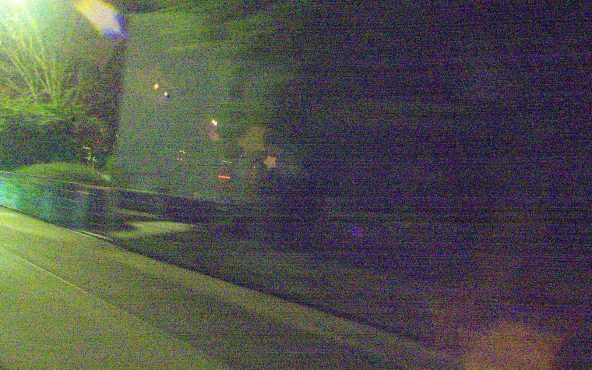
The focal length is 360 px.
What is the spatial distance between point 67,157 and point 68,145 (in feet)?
6.53

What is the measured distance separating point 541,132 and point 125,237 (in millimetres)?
8153

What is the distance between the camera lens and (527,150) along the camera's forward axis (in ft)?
17.8

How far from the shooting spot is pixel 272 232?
857 centimetres

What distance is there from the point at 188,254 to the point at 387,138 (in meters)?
7.70

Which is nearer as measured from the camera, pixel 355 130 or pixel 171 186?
pixel 355 130

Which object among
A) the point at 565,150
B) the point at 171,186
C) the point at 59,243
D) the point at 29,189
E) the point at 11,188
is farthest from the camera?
the point at 171,186

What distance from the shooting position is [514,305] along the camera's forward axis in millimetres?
5298

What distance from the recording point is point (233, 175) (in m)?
13.0

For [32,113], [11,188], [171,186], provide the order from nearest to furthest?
[11,188] < [171,186] < [32,113]

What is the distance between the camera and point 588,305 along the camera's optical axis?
5.74 metres

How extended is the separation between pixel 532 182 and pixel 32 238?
8831mm

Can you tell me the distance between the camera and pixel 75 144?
17770 mm

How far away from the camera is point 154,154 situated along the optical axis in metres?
13.6

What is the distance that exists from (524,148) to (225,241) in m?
6.71

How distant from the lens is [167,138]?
13.6 meters

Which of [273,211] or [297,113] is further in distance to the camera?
[273,211]

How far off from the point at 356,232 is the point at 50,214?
8817 millimetres

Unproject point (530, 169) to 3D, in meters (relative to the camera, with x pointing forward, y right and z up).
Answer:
(5.47, 3.52, 0.21)

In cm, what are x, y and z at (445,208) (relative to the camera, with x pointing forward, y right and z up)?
(952, 392, -59)

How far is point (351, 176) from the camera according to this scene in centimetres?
1222

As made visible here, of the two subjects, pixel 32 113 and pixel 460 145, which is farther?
pixel 32 113

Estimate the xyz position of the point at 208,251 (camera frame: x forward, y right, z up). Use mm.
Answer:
(7233, -1760, -1279)
